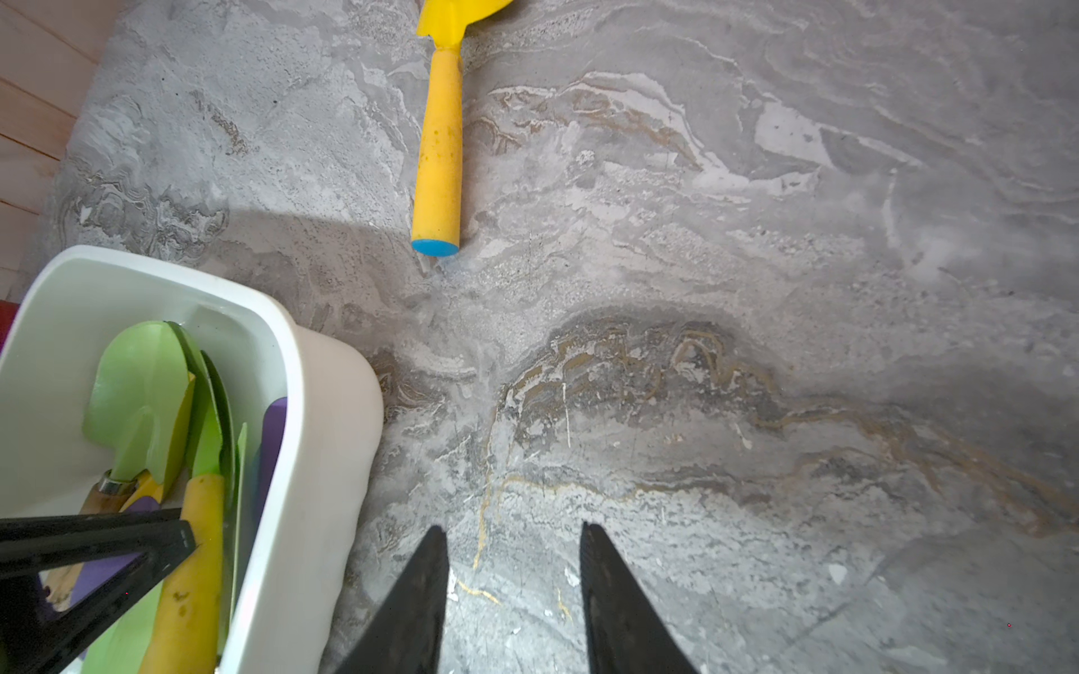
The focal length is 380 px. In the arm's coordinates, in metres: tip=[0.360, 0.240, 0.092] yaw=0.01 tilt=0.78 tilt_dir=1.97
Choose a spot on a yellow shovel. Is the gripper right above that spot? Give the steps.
Yellow shovel: pixel (436, 242)
Going straight down, the gripper lands at: (582, 500)
Error right in the picture ≈ -0.065 m
Error up in the picture ≈ 0.114 m
Picture right, in the arm's axes = (cos(yaw), sin(yaw)) = (cos(0.01), sin(0.01)) = (1.000, 0.010)
Picture up, in the arm's axes = (-sin(yaw), cos(yaw)) = (-0.010, 1.000)
Move = error right × picture right + error up × picture up = -0.065 × (1.000, 0.010) + 0.114 × (-0.010, 1.000) = (-0.066, 0.113) m
New position = tip + move = (0.360, 0.240) + (-0.066, 0.113) = (0.294, 0.353) m
Length of the move = √((-0.066)² + 0.113²) = 0.131 m
Lined up (within 0.02 m)? 0.131 ≥ 0.02, so no
